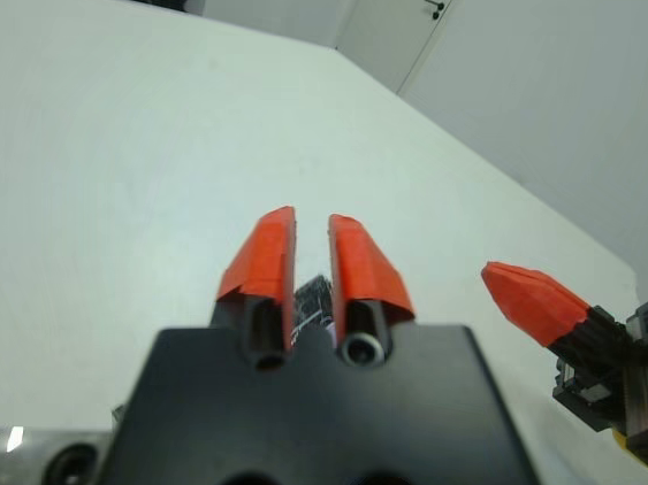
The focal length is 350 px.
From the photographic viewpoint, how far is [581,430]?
322 millimetres

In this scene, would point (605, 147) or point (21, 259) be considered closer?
point (21, 259)

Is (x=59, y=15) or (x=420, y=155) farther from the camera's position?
(x=420, y=155)

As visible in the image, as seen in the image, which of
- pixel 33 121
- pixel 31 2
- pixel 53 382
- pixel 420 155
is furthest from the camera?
pixel 420 155

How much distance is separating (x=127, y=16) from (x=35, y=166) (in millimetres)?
470

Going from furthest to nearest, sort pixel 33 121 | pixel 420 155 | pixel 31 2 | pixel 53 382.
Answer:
pixel 420 155, pixel 31 2, pixel 33 121, pixel 53 382

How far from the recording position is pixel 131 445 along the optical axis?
44 millimetres

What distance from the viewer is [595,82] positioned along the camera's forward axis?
94.2 centimetres

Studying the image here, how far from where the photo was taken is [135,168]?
32.3 centimetres

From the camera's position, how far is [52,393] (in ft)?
0.56

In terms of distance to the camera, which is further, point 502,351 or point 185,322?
point 502,351

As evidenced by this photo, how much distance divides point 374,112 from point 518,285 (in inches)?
26.63

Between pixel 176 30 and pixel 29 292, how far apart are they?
62.6 cm

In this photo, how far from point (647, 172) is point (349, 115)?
771 mm

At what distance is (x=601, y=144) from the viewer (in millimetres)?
945

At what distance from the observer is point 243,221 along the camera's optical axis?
33.6 cm

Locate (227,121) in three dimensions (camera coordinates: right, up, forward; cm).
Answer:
(-13.1, 16.5, 47.1)

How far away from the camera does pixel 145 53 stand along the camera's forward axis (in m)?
0.51

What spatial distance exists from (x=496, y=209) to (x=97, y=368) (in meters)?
0.68

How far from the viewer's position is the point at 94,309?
0.697 ft

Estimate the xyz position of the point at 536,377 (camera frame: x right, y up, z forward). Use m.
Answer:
(0.214, -0.136, 0.351)

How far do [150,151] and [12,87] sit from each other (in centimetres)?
14.2

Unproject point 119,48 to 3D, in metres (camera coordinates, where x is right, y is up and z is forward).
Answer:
(-0.292, 0.276, 0.489)
